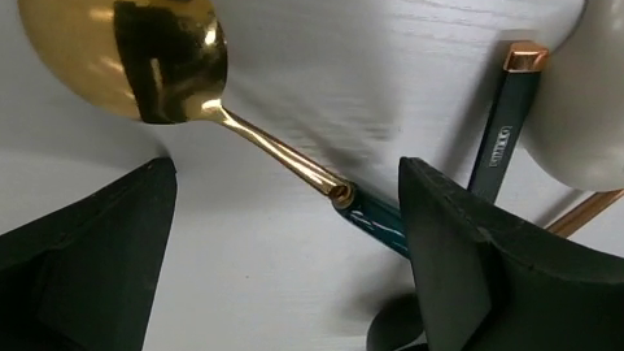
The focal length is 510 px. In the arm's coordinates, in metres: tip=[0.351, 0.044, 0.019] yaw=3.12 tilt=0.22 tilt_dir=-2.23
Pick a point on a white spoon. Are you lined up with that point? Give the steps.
White spoon: at (612, 121)
Where the gripper would land: (281, 156)
Offset right in the image: about 0.085 m
Offset up in the image: about 0.022 m
Image right, in the arm's axes = (cos(yaw), sin(yaw)) = (cos(3.12), sin(3.12)) = (-1.000, 0.022)
Image up, in the arm's axes = (-sin(yaw), cos(yaw)) = (-0.022, -1.000)
Move = offset right * image right + offset up * image up = 0.085 * (-1.000, 0.022) + 0.022 * (-0.022, -1.000) = (-0.085, -0.020) m
Target = tip + move = (0.351, 0.044) + (-0.085, -0.020) = (0.266, 0.024) m
Distance to move = sqrt((-0.085)^2 + (-0.020)^2) = 0.087 m
Lined up (within 0.02 m)? 0.087 >= 0.02, so no
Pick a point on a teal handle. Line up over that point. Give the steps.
Teal handle: at (375, 216)
Where the gripper would land: (281, 156)
Offset right in the image: about 0.025 m
Offset up in the image: about -0.009 m
Image right, in the arm's axes = (cos(yaw), sin(yaw)) = (cos(3.12), sin(3.12)) = (-1.000, 0.022)
Image up, in the arm's axes = (-sin(yaw), cos(yaw)) = (-0.022, -1.000)
Move = offset right * image right + offset up * image up = 0.025 * (-1.000, 0.022) + (-0.009) * (-0.022, -1.000) = (-0.025, 0.010) m
Target = tip + move = (0.351, 0.044) + (-0.025, 0.010) = (0.326, 0.054) m
Distance to move = sqrt((-0.025)^2 + 0.010^2) = 0.027 m
Already lined up (within 0.02 m)? 0.027 >= 0.02, so no
